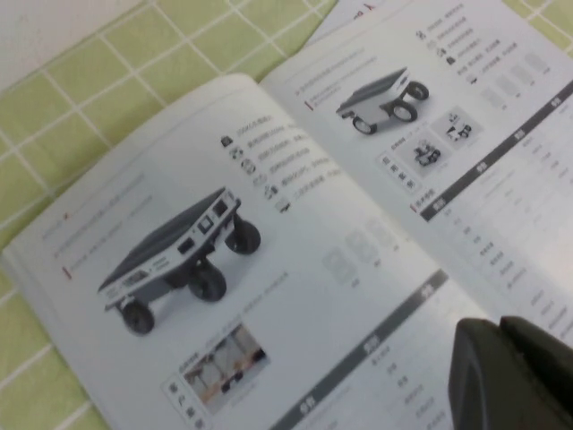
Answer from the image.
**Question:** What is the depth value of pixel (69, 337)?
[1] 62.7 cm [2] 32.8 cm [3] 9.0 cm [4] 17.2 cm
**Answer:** [2]

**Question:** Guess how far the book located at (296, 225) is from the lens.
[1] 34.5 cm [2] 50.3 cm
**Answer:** [1]

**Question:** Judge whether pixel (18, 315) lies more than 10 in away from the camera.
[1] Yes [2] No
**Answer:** [1]

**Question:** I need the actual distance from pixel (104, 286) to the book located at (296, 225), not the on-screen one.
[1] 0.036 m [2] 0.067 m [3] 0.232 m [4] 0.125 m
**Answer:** [4]

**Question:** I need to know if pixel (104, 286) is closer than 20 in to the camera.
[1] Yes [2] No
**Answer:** [1]

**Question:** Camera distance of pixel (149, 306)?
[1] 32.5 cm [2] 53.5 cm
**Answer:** [1]

